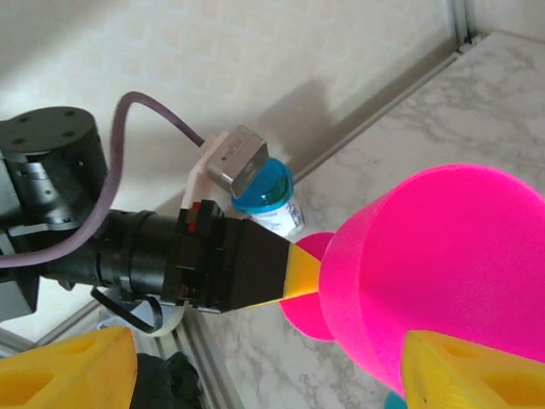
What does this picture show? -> A black robot arm with a yellow-tipped gripper is at a bright pink container over a marble-look surface, with a small blue-lidded bottle behind it and two yellow gripper fingers at the bottom edge.
What is the direct line distance between the blue-lidded bottle at <268, 194> and the surface at <310, 386>? Roughly is fine. Spell it out. -> twenty-six centimetres
How far does the surface at <198, 391> lie from the point of view of this shot? Roughly is fine. Spell it out. -> fifty-six centimetres
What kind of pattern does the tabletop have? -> The tabletop has a white and grey marbled pattern.
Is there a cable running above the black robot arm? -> Yes, there is.
From this vantage point, how far off is the blue-lidded bottle at <268, 194>? Roughly is fine. Spell it out. -> fifty-nine centimetres
